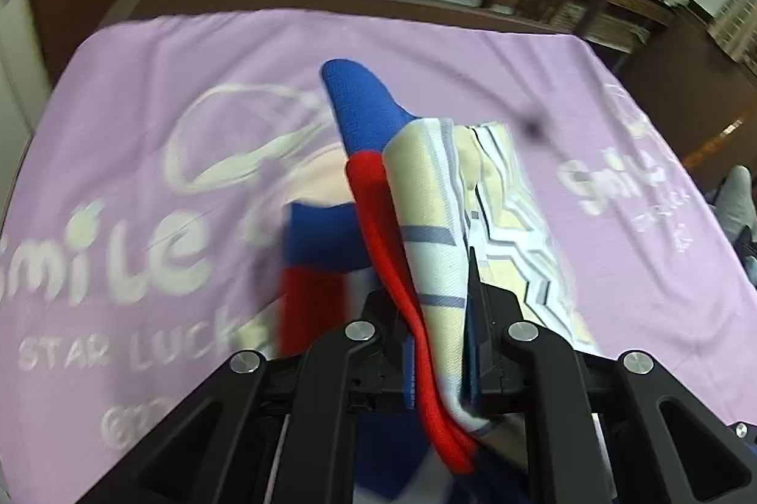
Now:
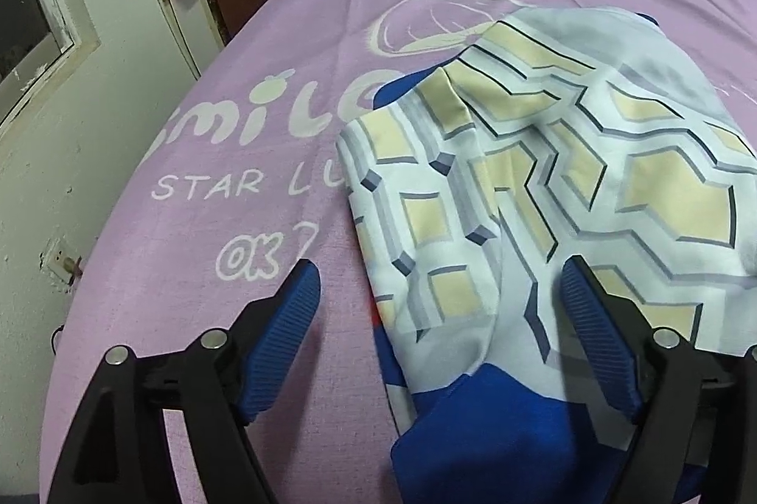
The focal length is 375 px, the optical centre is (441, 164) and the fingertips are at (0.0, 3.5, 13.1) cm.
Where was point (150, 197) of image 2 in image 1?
[19, 366]
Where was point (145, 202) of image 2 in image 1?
[17, 373]
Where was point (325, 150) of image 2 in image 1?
[151, 320]
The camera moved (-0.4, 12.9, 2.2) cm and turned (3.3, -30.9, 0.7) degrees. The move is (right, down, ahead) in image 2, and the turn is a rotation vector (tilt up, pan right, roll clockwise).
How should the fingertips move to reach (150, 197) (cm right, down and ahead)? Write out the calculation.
In image 1: (19, 366)
Lens distortion: too large to triangulate
Depth by eye ≈ 20.2 cm
Right of the camera ≈ -20.4 cm
Down from the camera ≈ 2.3 cm
Offset = (right, down, depth) - fingertips = (-20.4, 2.3, 20.2) - (0.0, 3.5, 13.1) = (-20.4, -1.2, 7.1) cm
Between the fingers? no
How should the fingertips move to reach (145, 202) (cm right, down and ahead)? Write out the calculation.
In image 1: (17, 373)
Lens distortion: too large to triangulate
Depth by eye ≈ 19.9 cm
Right of the camera ≈ -20.7 cm
Down from the camera ≈ 2.6 cm
Offset = (right, down, depth) - fingertips = (-20.7, 2.6, 19.9) - (0.0, 3.5, 13.1) = (-20.7, -0.9, 6.8) cm
Between the fingers? no
